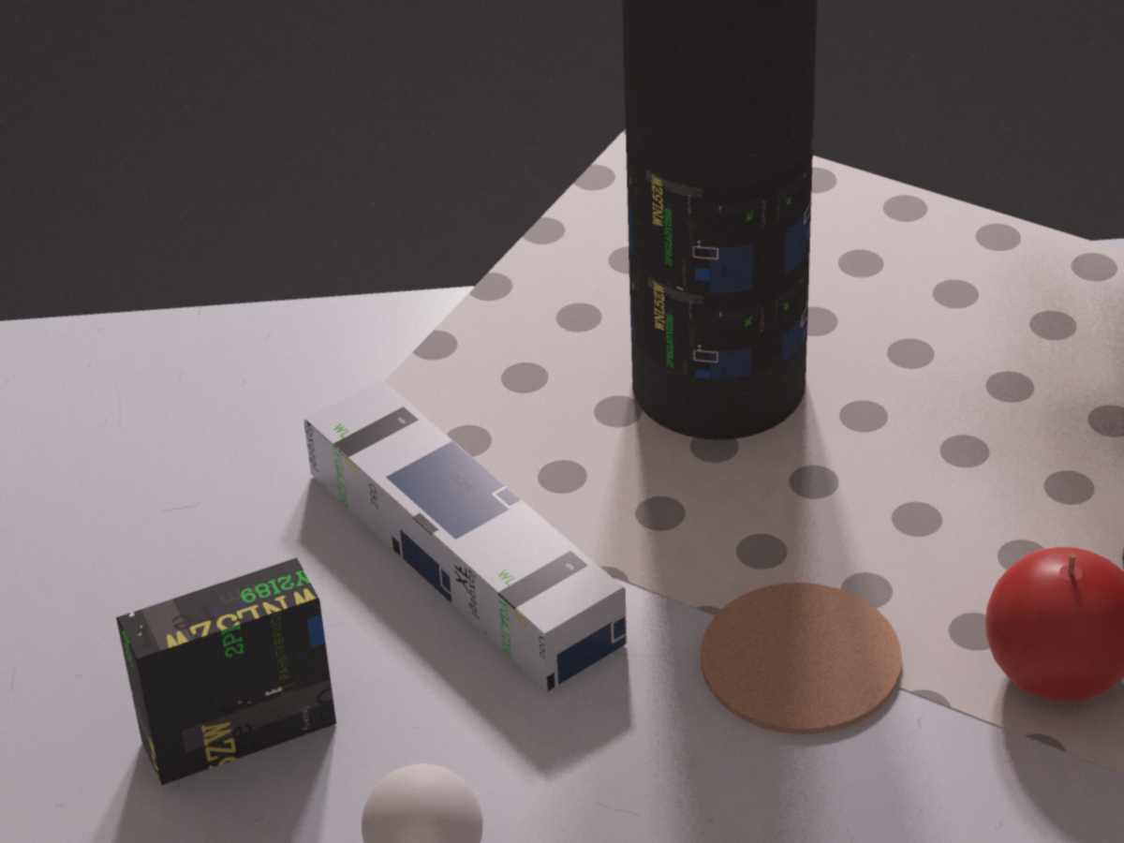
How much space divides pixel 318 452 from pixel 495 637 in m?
0.142

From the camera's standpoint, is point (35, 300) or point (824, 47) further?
point (824, 47)

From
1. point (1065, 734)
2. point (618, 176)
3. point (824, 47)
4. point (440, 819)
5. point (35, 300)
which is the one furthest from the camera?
point (824, 47)

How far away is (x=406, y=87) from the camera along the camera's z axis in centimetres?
316.1

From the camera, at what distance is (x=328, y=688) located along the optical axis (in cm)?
120.1

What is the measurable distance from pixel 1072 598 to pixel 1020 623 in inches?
0.96

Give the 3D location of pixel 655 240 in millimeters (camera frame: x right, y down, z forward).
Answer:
(44, -85, 1283)

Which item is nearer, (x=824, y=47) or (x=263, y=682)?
(x=263, y=682)

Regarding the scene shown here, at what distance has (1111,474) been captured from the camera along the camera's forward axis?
4.334 feet

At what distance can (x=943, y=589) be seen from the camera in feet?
4.156

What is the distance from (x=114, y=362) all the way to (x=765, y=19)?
1.356 feet

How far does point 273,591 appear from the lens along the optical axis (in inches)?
46.03

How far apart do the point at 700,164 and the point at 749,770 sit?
0.900ft

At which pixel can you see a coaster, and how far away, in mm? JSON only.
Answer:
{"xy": [801, 658], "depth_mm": 1232}

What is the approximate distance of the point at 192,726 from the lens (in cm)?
118.0

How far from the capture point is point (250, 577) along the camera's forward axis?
117.6 cm

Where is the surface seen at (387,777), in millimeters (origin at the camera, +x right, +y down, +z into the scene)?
(-73, 148, 1136)

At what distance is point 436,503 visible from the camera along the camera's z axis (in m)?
1.269
